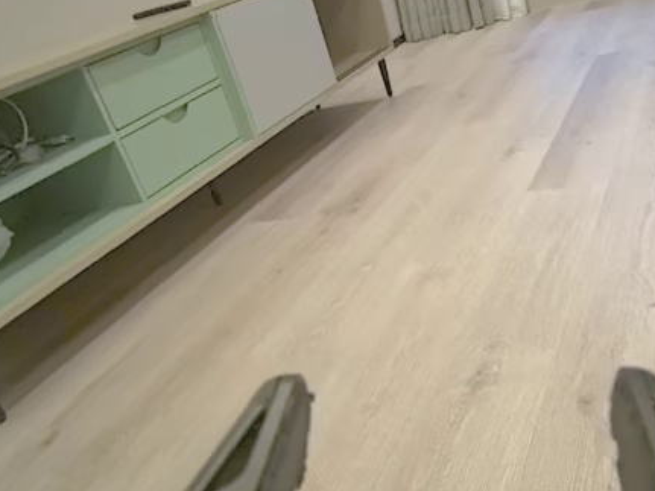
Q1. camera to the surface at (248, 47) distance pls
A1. 2.02 metres

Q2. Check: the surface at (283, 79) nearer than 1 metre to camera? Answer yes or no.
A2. No

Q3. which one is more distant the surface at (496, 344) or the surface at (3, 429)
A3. The surface at (3, 429)

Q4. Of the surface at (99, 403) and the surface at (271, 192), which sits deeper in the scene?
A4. The surface at (271, 192)

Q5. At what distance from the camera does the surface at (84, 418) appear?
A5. 1.31 metres

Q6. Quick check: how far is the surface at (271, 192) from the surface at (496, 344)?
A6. 1.16 metres

